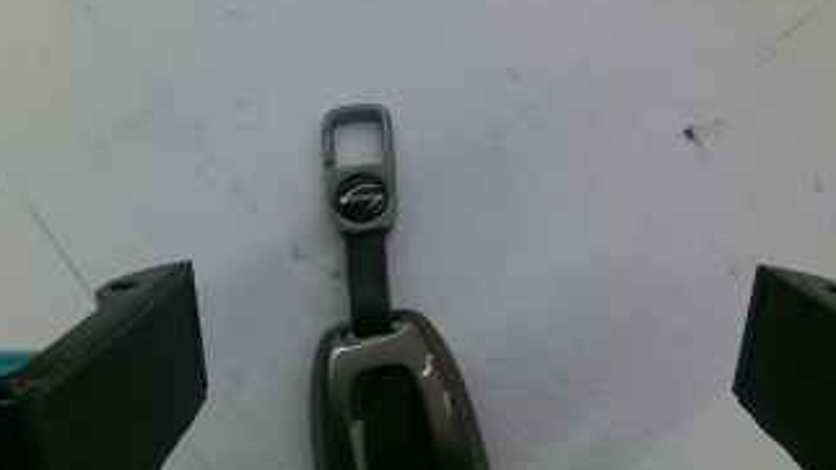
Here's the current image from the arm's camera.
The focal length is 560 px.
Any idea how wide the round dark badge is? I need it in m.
0.015

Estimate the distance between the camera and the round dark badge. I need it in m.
0.162

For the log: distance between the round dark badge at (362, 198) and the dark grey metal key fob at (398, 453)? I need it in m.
0.070

